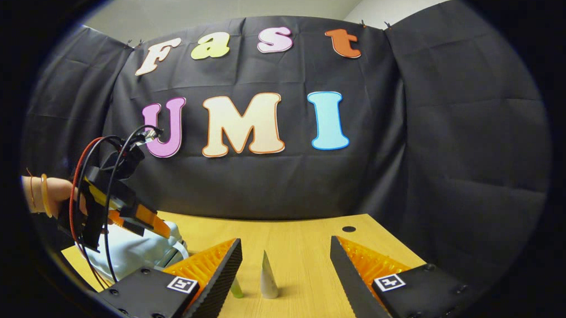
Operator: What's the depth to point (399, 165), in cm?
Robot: About 79.7 centimetres.
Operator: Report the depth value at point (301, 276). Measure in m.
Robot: About 0.389 metres.
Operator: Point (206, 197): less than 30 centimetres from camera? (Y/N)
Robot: N.
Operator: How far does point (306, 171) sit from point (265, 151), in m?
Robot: About 0.208 metres.
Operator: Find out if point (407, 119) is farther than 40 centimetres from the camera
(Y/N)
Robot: Y.
